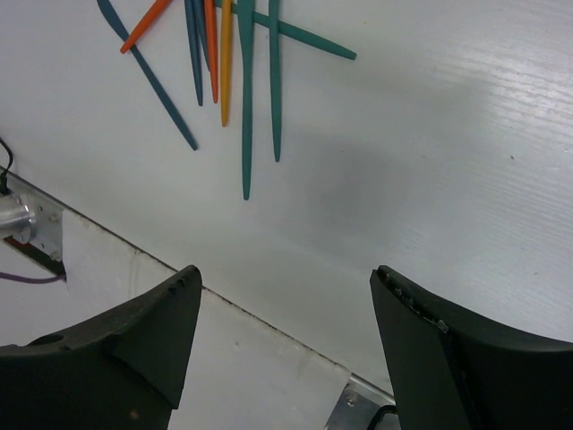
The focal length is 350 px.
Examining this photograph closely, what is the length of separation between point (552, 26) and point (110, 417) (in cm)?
27.8

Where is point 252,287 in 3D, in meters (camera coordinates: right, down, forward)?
(-0.040, 0.072, 0.363)

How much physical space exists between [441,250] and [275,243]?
0.477 ft

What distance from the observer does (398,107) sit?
252 mm

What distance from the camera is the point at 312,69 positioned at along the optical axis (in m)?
0.270

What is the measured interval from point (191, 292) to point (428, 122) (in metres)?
0.201

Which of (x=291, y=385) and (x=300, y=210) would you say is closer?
(x=300, y=210)

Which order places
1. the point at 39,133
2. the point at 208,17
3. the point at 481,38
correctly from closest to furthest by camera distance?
the point at 481,38 → the point at 208,17 → the point at 39,133

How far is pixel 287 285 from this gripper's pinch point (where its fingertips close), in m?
0.198

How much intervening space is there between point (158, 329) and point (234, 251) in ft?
0.852

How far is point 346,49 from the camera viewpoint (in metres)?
0.254

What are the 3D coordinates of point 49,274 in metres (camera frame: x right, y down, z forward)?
(-0.362, 0.086, 0.523)

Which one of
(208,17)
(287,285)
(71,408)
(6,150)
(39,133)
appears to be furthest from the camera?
(6,150)

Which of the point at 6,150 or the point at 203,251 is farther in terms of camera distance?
the point at 6,150

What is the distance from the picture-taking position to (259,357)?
0.381m

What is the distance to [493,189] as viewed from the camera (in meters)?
0.242

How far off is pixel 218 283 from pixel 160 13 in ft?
0.871

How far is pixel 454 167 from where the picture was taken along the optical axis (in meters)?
0.249

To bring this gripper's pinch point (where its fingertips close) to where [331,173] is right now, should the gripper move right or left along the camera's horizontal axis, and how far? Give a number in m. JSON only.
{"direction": "right", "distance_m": 0.035}

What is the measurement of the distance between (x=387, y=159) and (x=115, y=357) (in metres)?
0.234

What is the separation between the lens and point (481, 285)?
26.5 cm

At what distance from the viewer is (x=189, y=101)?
32.7 centimetres

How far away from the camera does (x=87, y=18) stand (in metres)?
0.349

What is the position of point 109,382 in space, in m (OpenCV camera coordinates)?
(-0.038, 0.034, 0.073)

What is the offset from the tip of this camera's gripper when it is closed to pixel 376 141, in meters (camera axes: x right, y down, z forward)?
(0.067, -0.081, 0.118)

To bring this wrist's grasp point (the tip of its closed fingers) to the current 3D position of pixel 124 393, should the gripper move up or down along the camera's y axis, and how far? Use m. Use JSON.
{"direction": "down", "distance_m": 0.017}

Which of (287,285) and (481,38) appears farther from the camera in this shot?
(287,285)
